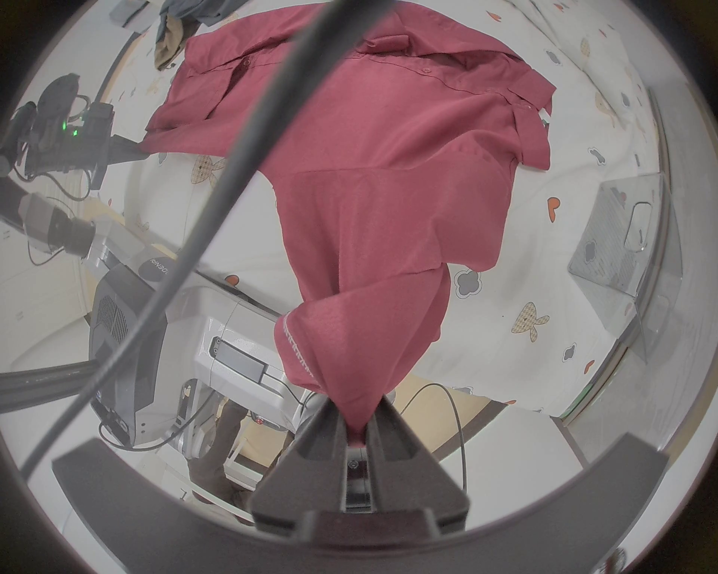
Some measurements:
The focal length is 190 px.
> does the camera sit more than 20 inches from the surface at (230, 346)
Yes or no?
No
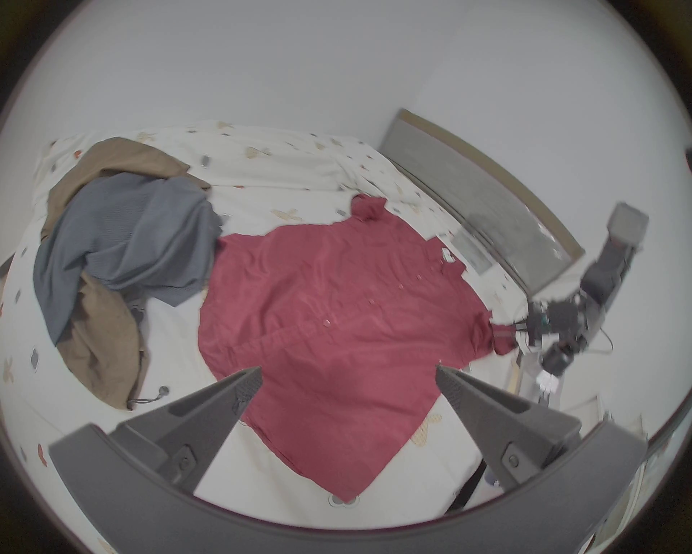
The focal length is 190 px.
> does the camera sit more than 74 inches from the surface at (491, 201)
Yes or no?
No
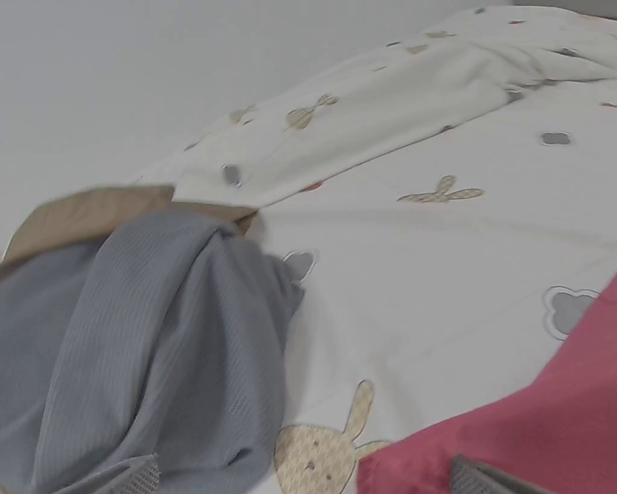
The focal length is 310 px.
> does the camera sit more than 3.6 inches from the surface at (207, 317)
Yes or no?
Yes
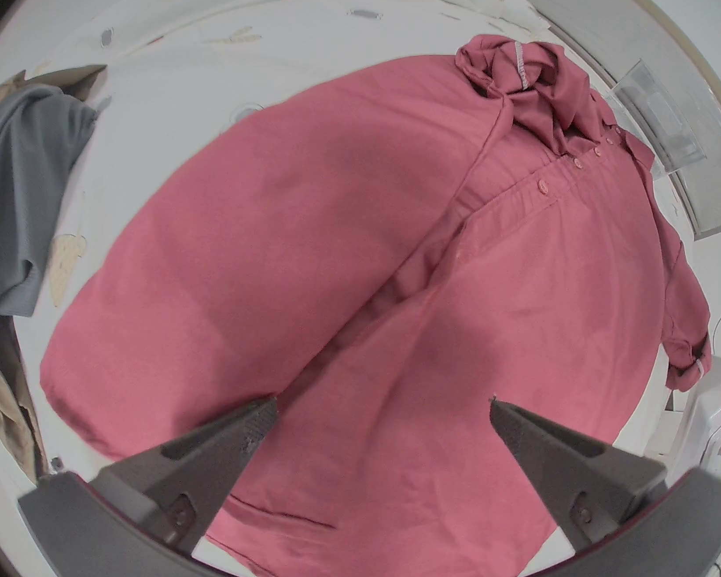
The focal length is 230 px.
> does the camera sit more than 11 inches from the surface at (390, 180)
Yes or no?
No
